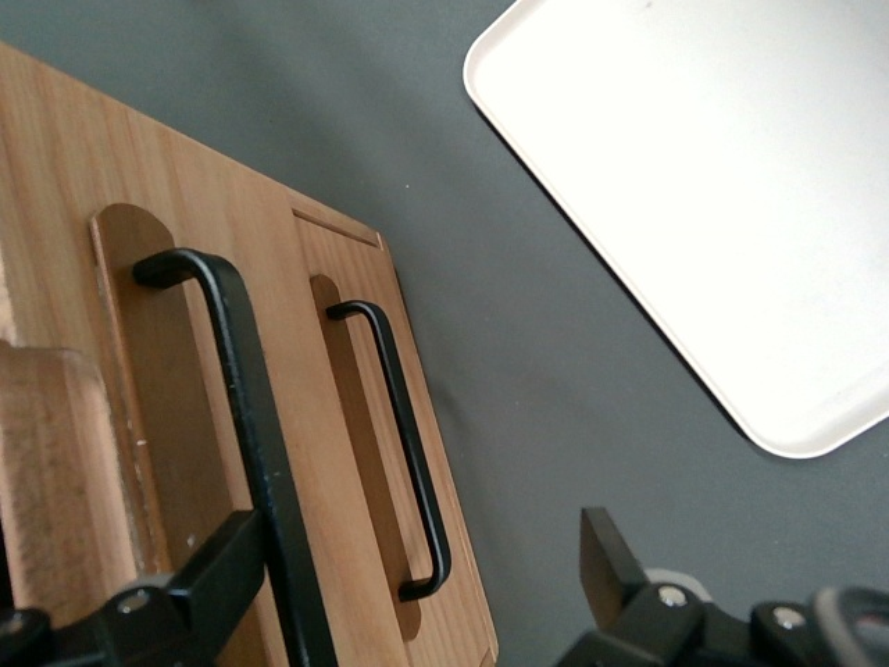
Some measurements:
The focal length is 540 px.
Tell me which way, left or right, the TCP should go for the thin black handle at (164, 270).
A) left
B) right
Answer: A)
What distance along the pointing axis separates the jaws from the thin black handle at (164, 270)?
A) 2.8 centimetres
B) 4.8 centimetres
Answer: A)
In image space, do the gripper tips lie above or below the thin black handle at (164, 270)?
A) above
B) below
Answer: B)
